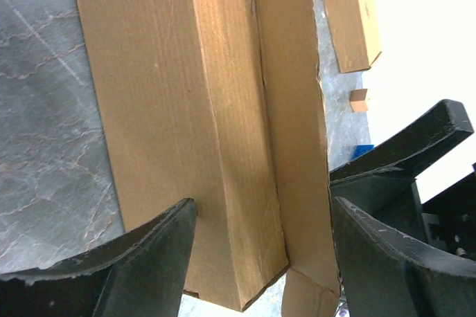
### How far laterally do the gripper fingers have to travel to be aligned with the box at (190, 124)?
33mm to the left

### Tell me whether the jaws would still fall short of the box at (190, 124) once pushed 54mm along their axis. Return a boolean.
False

